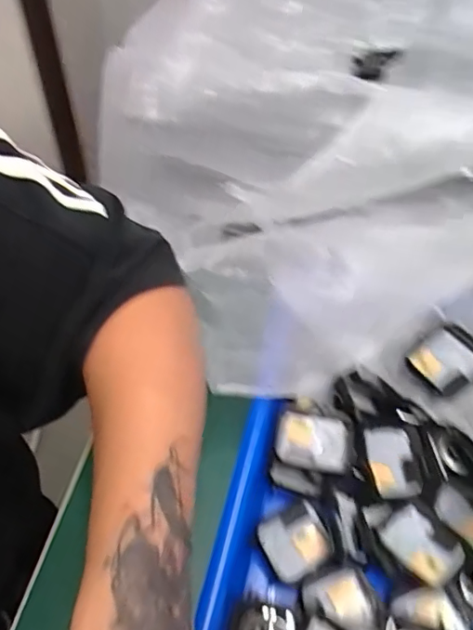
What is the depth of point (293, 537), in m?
0.29
